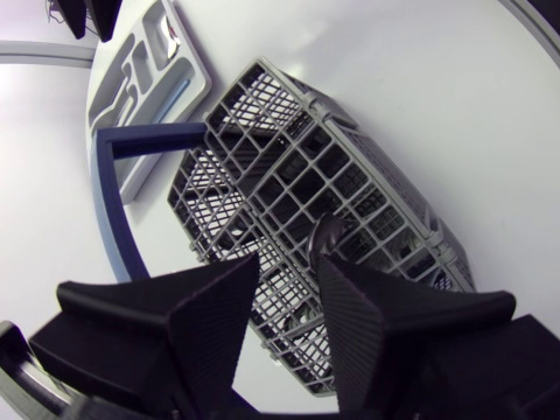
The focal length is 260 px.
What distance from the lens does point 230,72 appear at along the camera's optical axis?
30.9 centimetres

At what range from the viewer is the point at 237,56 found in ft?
0.98

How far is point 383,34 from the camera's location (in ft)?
0.67

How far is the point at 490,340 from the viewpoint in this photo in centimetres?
3.5

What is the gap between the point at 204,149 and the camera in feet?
0.60

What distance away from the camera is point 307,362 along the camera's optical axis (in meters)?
0.18

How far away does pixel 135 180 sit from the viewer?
1.356ft

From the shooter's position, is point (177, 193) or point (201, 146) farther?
point (177, 193)

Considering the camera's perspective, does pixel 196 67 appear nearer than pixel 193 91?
Yes

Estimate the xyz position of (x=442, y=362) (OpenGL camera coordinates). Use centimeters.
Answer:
(2.9, -2.8, -3.5)

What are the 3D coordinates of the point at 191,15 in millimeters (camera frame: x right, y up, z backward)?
(-153, 317, -334)

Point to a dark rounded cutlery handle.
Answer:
[329,235]

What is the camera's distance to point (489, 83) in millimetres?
161

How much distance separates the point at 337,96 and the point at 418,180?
0.12 metres

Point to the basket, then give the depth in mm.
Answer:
[319,165], 141 mm

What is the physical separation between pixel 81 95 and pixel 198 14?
0.84m

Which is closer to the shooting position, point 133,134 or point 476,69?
point 133,134

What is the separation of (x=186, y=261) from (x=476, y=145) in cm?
43.8

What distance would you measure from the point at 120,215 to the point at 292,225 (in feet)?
0.32
